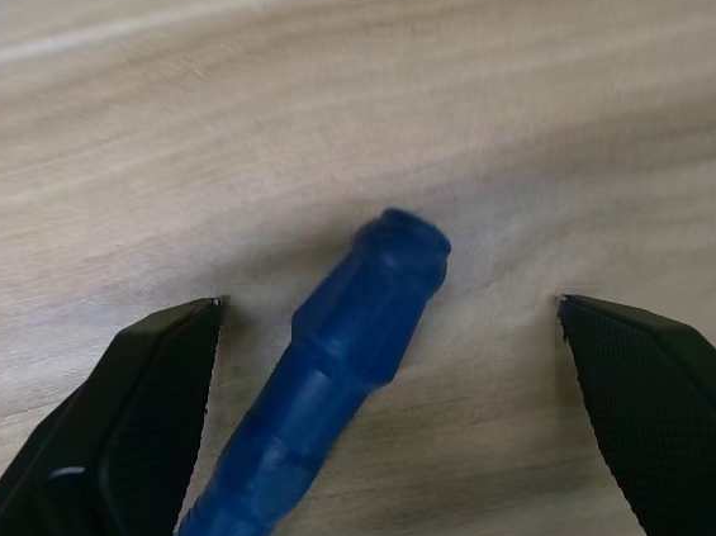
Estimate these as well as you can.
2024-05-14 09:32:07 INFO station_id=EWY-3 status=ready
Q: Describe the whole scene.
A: A long blue object with a ridged, handle-like shape lies on a light wood-grain surface, running off the bottom of the picture. Two dark gripper fingers are open on either side of it. Nothing else is in view.
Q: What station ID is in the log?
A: The station ID in the log is EWY-3.
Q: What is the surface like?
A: It is a light brown surface with a wood-grain pattern.
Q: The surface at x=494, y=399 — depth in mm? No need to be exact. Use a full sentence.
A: The photo places the surface at x=494, y=399 at a depth of 104 mm.
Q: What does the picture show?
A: The picture shows a blue, handle-like object lying on a wood-grain surface between two dark gripper fingers.
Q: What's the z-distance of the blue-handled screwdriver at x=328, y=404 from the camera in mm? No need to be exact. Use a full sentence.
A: In camera coordinates, the blue-handled screwdriver at x=328, y=404 has a depth of 88 mm.
